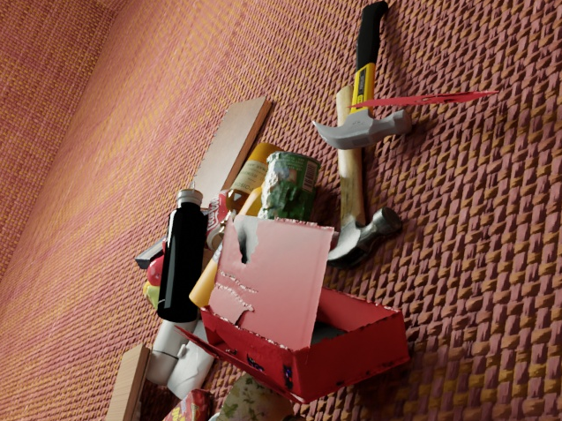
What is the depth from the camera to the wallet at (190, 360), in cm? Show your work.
Edge pixels: (203, 324), (170, 390)
True size across the view ≈ 11.0 cm
Size in pixels = sqrt((203 - 170)^2 + (390 - 324)^2) = 74 px
Focal length ≈ 810 px
Distance from the camera = focal length * true size / size in pixels = 810 * 11.0 / 74 = 120.4 cm
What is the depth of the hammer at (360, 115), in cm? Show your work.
Edge pixels: (365, 7), (364, 148)
True size across the view ≈ 19.3 cm
Size in pixels = sqrt((365 - 364)^2 + (148 - 7)^2) = 141 px
Distance from the camera = focal length * true size / size in pixels = 810 * 19.3 / 141 = 110.9 cm
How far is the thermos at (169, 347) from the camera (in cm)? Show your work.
Edge pixels: (164, 257), (169, 389)
True size across the view ≈ 20.9 cm
Size in pixels = sqrt((169 - 164)^2 + (389 - 257)^2) = 132 px
Distance from the camera = focal length * true size / size in pixels = 810 * 20.9 / 132 = 128.2 cm
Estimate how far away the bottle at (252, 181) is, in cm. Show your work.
Edge pixels: (271, 143), (230, 212)
True size across the view ≈ 12.0 cm
Size in pixels = sqrt((271 - 230)^2 + (212 - 143)^2) = 80 px
Distance from the camera = focal length * true size / size in pixels = 810 * 12.0 / 80 = 121.5 cm
